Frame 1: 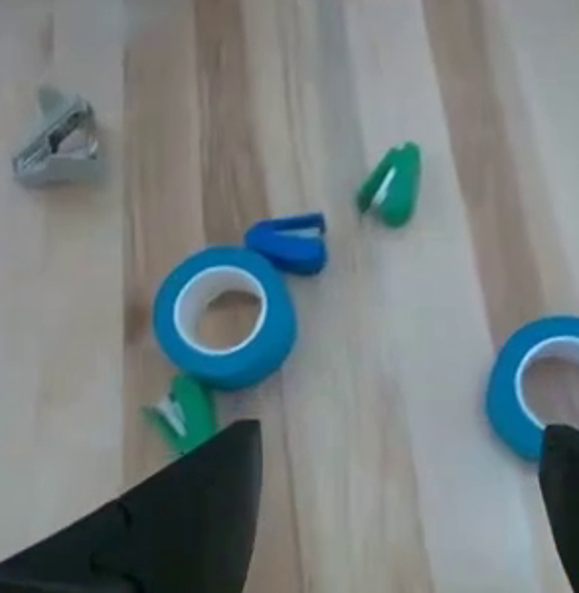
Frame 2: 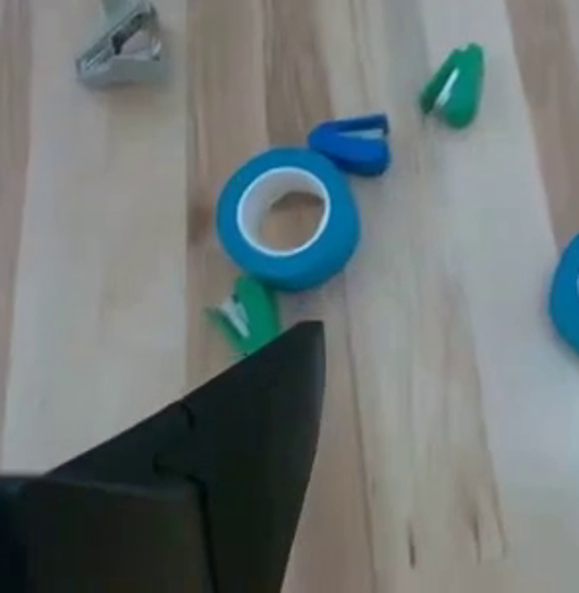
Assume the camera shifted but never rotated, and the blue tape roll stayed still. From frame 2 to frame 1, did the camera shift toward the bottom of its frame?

no

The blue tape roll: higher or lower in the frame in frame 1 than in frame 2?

lower

